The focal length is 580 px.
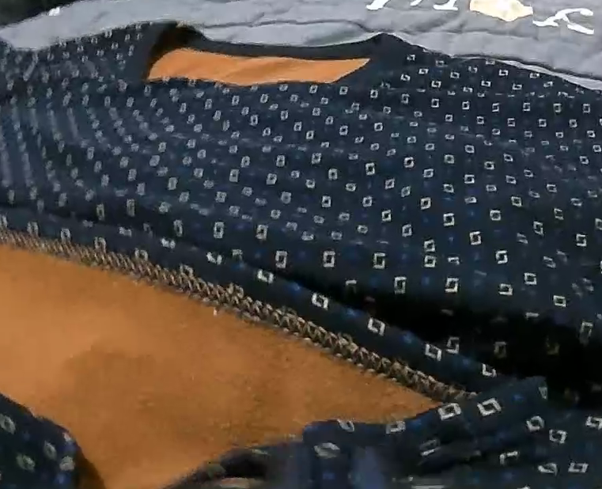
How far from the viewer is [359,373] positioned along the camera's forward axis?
0.165m

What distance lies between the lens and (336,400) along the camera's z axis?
0.529 ft

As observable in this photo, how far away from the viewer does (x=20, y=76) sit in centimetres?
35.7

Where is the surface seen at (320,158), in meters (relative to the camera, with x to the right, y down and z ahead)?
(0.008, -0.035, 0.236)

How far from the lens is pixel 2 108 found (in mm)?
332

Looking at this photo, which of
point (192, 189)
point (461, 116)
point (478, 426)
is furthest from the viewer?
point (461, 116)

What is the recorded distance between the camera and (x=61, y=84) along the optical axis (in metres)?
0.343

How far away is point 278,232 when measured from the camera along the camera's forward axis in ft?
0.621

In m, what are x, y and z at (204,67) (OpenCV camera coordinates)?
(-0.066, -0.121, 0.386)

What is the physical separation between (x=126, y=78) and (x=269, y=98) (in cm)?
13.4

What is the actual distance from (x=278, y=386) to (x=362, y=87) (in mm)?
198

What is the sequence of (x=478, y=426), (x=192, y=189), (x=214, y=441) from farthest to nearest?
(x=192, y=189), (x=214, y=441), (x=478, y=426)

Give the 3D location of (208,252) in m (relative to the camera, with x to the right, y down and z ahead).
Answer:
(-0.030, 0.002, 0.190)

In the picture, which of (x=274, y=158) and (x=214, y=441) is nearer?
(x=214, y=441)

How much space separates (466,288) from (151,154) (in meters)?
0.154

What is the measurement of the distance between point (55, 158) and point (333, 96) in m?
0.139

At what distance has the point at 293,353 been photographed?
170 millimetres

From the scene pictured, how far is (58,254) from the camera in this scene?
0.681 ft

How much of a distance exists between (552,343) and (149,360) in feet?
0.387

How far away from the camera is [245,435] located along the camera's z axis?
15.7cm

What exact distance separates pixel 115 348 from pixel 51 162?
133 millimetres

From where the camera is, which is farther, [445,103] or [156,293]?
[445,103]

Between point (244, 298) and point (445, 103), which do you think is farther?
point (445, 103)
